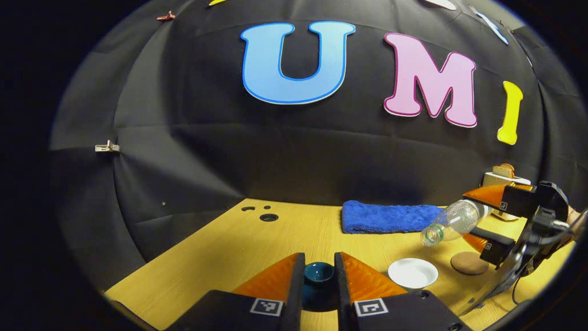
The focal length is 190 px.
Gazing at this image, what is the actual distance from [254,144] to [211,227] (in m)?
0.285

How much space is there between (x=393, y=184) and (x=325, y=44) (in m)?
0.497

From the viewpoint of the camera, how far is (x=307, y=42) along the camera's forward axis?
381 mm

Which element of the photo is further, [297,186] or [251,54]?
[297,186]

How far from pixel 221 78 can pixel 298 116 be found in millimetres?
268

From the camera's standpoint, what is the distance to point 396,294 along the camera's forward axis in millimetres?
63

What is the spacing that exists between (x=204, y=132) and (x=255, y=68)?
0.860 feet

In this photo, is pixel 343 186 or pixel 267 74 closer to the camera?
pixel 267 74

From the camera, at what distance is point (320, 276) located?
10.9 centimetres

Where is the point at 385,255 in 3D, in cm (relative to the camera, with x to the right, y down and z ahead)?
(17.9, 20.8, 28.8)

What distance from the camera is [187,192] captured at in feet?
1.758

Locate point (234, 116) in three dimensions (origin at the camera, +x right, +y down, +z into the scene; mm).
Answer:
(-172, -158, 480)

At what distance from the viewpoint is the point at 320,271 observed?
4.52 inches

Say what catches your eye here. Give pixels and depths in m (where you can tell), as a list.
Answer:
- dark teal teacup lid (318, 278): 0.107 m
- round cork coaster (468, 263)
- clear water bottle (453, 222)
- folded blue towel (389, 216): 0.440 m
- wooden table (236, 246): 0.327 m

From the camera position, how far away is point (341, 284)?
0.084 m

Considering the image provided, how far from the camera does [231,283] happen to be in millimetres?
210

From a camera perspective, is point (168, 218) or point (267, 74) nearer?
point (267, 74)

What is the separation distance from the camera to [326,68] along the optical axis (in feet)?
1.303
